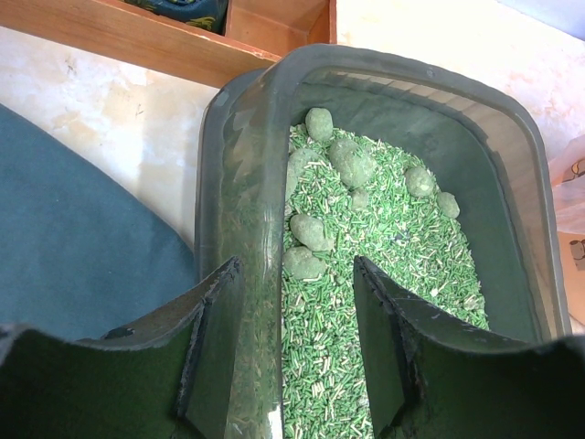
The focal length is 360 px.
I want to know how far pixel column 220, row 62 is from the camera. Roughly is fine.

Roughly 26 cm.

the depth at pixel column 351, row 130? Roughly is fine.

Roughly 31 cm.

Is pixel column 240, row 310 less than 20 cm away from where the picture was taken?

Yes.

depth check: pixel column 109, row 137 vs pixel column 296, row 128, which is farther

Pixel column 296, row 128.

